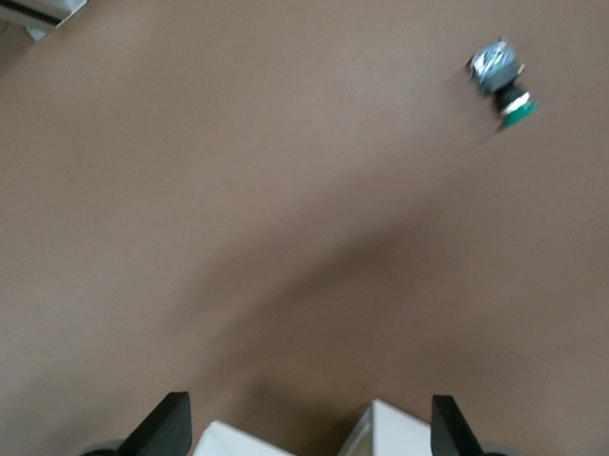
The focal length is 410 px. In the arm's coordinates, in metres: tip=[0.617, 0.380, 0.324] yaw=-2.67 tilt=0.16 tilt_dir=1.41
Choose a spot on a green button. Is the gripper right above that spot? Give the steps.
Green button: at (504, 84)
Going straight down, the gripper lands at: (356, 239)
Offset right in the image ≈ 0.148 m
Offset up in the image ≈ 0.163 m
Image right, in the arm's axes = (cos(yaw), sin(yaw)) = (cos(-2.67), sin(-2.67)) = (-0.891, -0.454)
Image up, in the arm's axes = (-sin(yaw), cos(yaw)) = (0.454, -0.891)
Move = offset right × image right + offset up × image up = 0.148 × (-0.891, -0.454) + 0.163 × (0.454, -0.891) = (-0.058, -0.212) m
Goal = tip + move = (0.617, 0.380) + (-0.058, -0.212) = (0.559, 0.168) m
Length of the move = √((-0.058)² + (-0.212)²) = 0.220 m
Lined up (within 0.02 m)? 0.220 ≥ 0.02, so no
